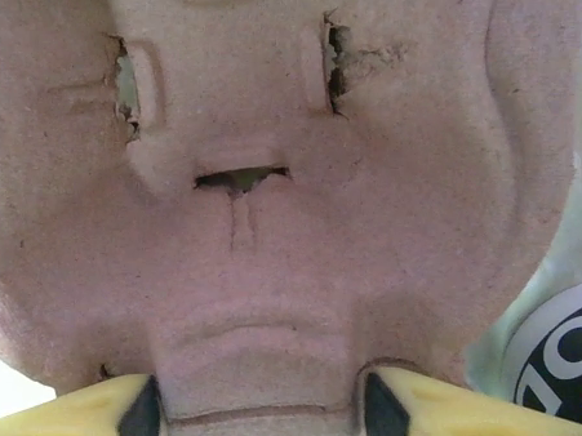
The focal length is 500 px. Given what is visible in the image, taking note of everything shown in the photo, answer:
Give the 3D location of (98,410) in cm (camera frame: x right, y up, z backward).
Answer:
(-2.9, -2.9, -7.4)

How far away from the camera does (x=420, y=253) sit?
90 mm

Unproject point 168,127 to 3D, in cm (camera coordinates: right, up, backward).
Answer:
(-2.8, 2.1, -11.1)

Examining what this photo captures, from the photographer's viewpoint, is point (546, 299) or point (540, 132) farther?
point (546, 299)

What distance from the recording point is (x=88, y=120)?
95 millimetres

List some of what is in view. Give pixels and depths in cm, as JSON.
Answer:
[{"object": "brown bumpy cardboard cup carrier", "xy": [225, 145], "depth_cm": 11.3}]

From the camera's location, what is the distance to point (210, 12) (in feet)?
0.343

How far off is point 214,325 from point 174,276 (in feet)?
0.048

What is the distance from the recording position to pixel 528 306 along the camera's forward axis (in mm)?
156

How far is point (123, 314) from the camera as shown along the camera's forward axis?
8.8cm

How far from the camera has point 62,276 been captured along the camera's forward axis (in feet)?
0.292

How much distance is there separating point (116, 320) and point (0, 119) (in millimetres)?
39

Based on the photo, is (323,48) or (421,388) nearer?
(421,388)

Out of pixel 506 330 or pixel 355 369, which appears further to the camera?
pixel 506 330

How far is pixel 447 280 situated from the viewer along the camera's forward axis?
8.6 cm

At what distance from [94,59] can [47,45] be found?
0.041ft

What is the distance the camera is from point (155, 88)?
106mm

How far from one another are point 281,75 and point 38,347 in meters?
0.072
